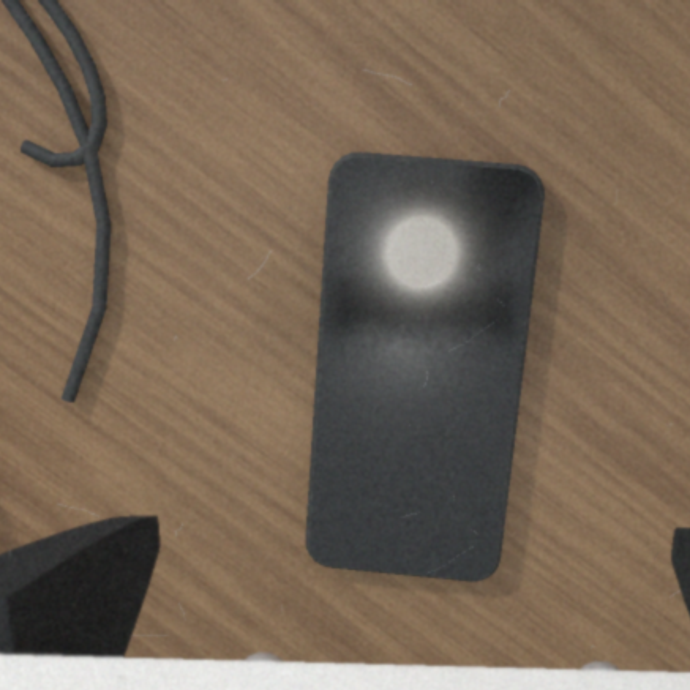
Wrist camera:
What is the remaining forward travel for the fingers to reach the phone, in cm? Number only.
15.7
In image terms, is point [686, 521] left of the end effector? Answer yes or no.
No.
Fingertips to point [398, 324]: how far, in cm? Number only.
15.8
